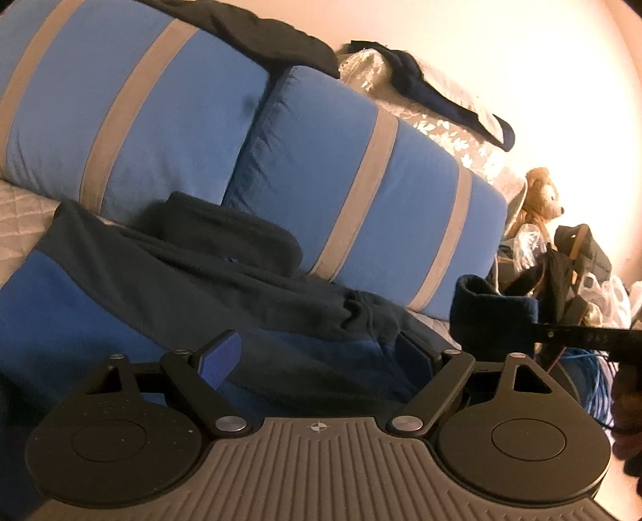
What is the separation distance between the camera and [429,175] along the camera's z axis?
49.6cm

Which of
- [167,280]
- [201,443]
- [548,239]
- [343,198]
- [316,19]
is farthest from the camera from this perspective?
[548,239]

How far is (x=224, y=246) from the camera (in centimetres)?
36.2

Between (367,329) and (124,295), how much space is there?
32.9 centimetres

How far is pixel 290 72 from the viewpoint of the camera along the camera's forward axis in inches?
15.26

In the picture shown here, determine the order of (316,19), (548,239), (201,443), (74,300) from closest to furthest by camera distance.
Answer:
(201,443) < (74,300) < (316,19) < (548,239)

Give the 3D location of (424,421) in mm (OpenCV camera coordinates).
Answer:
(24, 36, 60)

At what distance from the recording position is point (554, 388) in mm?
61

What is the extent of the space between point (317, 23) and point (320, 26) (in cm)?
1.4

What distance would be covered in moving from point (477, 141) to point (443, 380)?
0.735m

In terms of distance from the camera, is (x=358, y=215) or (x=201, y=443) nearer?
(x=201, y=443)

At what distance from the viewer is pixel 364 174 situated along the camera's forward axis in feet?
1.475

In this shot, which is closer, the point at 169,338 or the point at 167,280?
the point at 169,338

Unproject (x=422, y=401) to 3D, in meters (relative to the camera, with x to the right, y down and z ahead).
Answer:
(0.026, 0.034, 0.068)

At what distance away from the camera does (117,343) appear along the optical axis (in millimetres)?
184

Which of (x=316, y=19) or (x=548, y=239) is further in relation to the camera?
(x=548, y=239)

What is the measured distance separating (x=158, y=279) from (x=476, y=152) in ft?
2.398

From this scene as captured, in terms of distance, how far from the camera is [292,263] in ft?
1.359

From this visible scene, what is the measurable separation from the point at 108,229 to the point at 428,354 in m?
0.322

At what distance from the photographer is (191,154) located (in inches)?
13.75

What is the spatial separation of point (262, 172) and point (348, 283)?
9.17 inches

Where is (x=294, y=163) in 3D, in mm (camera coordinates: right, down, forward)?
(-39, -152, 410)

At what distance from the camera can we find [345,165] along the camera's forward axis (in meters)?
0.435
